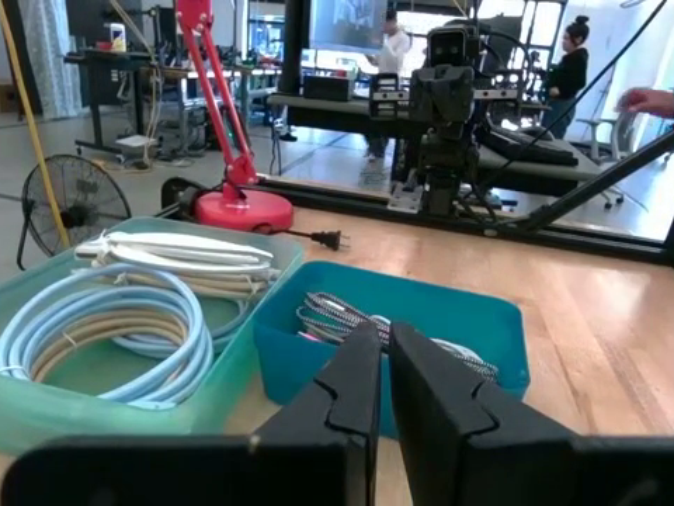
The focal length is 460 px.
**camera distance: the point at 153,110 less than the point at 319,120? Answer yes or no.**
No.

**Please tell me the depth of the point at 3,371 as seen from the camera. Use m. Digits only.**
0.264

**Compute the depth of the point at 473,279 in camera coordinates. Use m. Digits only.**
0.563

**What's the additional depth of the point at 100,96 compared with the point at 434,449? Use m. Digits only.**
3.574

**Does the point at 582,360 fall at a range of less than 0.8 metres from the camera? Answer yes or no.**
Yes.

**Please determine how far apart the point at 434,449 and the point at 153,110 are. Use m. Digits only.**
3.960

